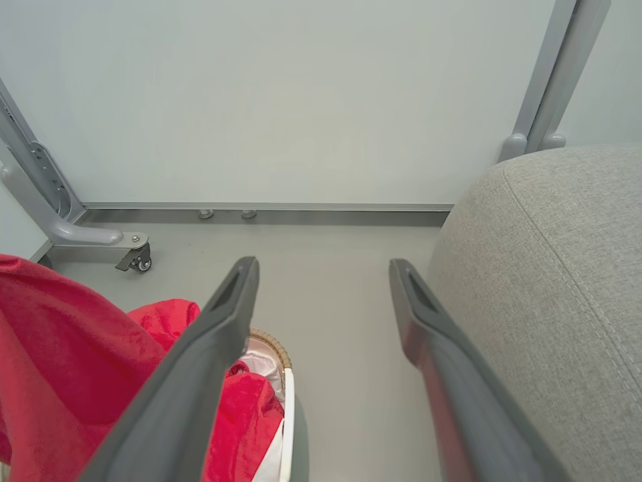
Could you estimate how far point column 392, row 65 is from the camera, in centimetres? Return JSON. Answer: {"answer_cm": 53.4}
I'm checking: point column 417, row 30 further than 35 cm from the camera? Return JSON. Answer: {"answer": true}
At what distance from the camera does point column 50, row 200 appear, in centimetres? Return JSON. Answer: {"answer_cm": 70.3}
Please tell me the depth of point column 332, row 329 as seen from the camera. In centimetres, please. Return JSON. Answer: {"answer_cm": 58.3}
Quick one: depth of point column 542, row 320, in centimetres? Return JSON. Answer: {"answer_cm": 24.0}
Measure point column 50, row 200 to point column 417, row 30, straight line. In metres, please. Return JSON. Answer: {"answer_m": 0.815}
